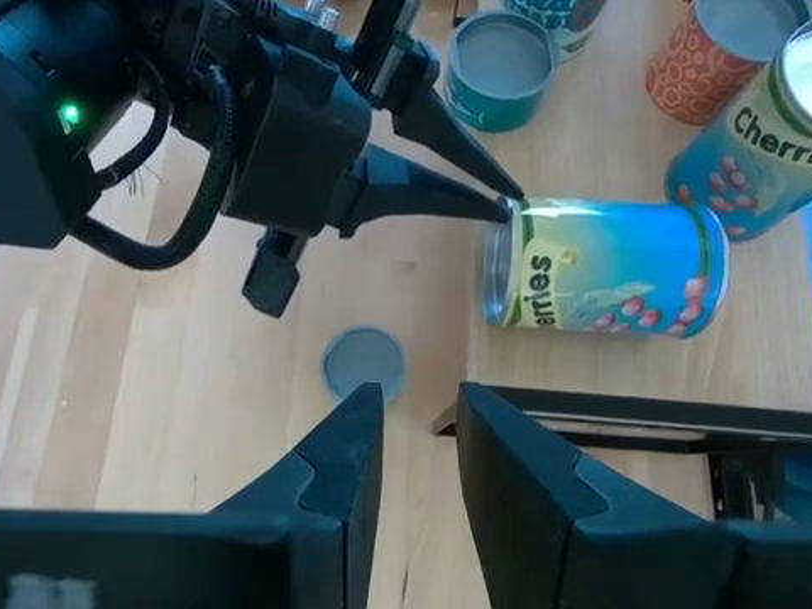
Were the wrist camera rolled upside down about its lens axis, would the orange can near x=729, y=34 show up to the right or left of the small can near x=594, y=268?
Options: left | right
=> left
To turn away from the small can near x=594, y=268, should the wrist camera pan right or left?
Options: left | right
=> left
